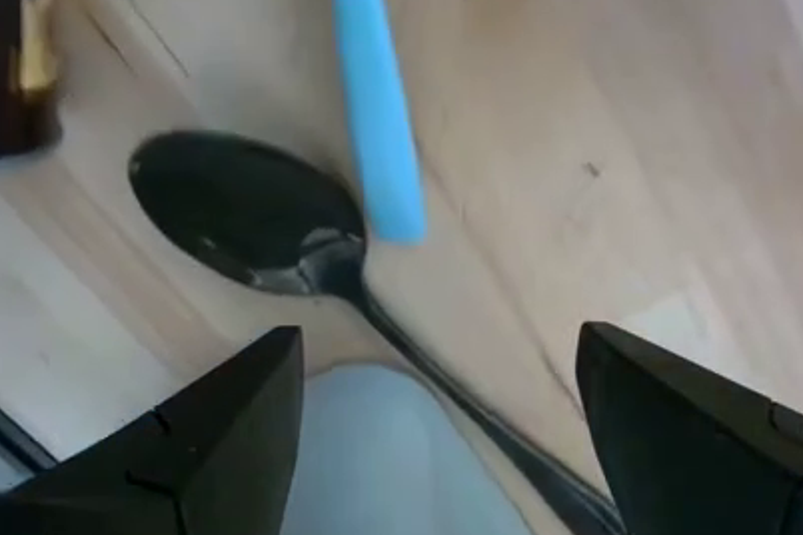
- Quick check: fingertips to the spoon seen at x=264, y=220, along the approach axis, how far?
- about 7.1 centimetres
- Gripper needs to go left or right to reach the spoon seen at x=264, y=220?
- left
